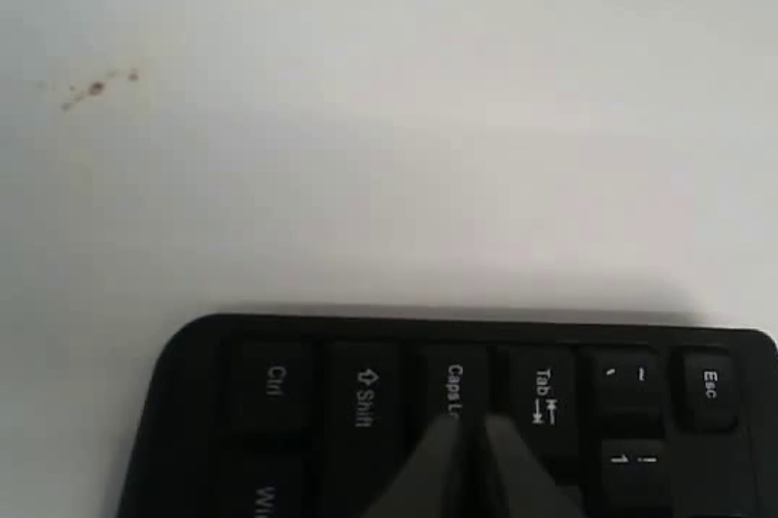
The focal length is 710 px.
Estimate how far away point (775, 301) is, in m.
0.189
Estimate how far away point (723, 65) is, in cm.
21.5
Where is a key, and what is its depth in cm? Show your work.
Pixel: (365, 449)
Endpoints: (324, 440), (402, 444)
Span in pixels = √((402 − 324)² + (444 − 440)²) = 78 px
Actual span ≈ 1.6 cm
Depth = focal length × actual span / span in pixels = 710 × 1.6 / 78 = 14.6 cm
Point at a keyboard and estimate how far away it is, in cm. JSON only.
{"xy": [281, 421], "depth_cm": 14.4}
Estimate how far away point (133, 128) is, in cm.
18.2
